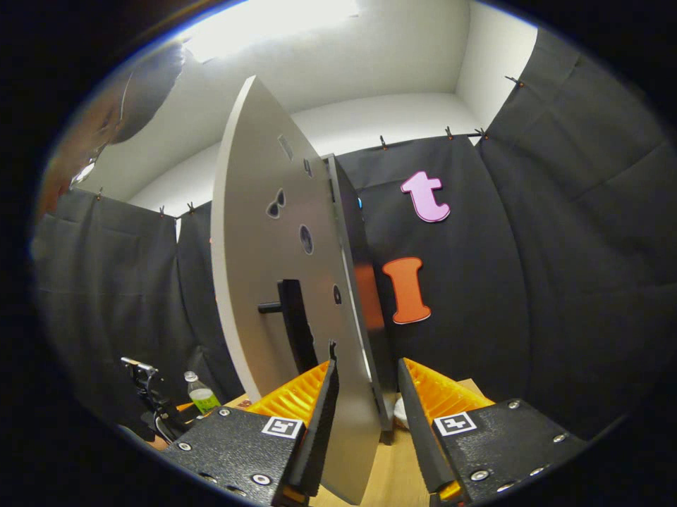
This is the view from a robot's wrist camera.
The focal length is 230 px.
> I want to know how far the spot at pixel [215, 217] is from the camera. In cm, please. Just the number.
17.0
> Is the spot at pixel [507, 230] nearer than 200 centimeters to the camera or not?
Yes.
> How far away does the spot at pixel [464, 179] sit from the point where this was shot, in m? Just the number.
1.071
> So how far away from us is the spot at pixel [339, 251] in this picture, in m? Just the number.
0.534
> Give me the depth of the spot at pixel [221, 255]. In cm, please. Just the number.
16.1
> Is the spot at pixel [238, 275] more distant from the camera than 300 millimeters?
No.
